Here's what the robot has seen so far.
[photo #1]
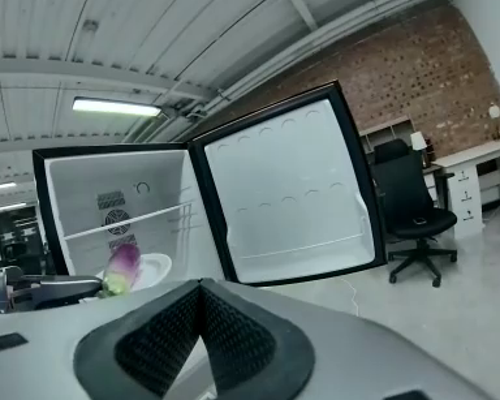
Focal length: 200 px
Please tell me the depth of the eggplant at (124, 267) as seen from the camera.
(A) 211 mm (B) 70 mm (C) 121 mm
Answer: (A)
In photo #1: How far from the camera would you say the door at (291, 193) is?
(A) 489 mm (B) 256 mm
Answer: (A)
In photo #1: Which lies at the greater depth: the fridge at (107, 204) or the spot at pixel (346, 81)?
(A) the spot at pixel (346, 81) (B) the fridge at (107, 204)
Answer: (A)
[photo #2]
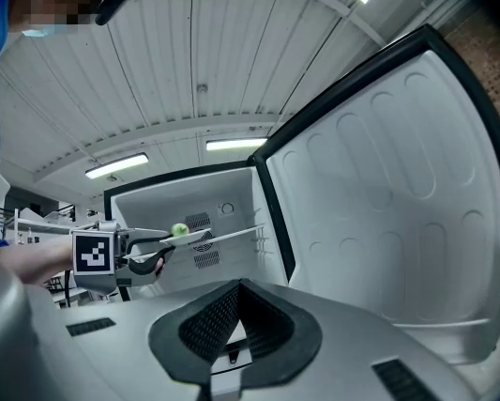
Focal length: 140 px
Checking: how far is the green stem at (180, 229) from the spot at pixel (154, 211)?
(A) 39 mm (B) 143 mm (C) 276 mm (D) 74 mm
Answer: (C)
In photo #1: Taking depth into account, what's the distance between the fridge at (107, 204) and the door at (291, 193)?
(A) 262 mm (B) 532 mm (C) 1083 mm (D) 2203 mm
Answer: (B)
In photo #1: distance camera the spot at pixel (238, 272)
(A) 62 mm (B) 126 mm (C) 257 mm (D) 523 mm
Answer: (D)
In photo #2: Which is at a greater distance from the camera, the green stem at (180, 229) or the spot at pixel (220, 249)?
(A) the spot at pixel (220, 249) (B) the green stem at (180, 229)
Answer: (A)
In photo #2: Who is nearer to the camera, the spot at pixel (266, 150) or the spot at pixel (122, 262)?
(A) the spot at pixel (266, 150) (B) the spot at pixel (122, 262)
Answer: (B)
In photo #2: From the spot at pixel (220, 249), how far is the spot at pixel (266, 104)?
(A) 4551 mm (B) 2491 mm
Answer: (B)
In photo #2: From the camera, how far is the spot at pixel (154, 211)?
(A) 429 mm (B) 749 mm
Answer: (A)
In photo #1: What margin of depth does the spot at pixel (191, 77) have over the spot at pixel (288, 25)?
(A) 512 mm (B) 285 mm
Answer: (A)
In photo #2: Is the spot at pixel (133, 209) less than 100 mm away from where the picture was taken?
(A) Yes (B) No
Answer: (B)
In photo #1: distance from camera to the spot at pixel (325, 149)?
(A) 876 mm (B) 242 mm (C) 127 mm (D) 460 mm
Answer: (D)
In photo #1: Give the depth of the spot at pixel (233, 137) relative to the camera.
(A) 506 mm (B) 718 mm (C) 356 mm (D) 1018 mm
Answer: (A)
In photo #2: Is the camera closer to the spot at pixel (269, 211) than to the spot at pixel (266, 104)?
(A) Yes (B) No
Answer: (A)
